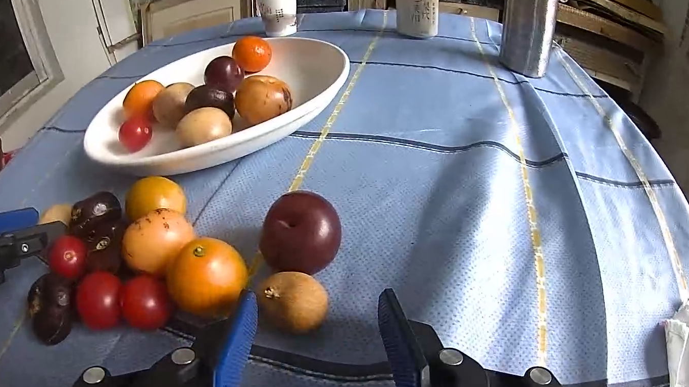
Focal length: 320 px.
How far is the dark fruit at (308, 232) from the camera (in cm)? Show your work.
Actual size ≈ 3.5 cm
Endpoints: (262, 227), (341, 237)
Size in the image = √((341 − 262)² + (237 − 227)²) = 80 px
Depth = focal length × actual size ÷ size in the image = 320 × 3.5 ÷ 80 = 14.0 cm
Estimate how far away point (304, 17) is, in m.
0.51
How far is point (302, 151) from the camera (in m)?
0.22
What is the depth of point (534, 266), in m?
0.14
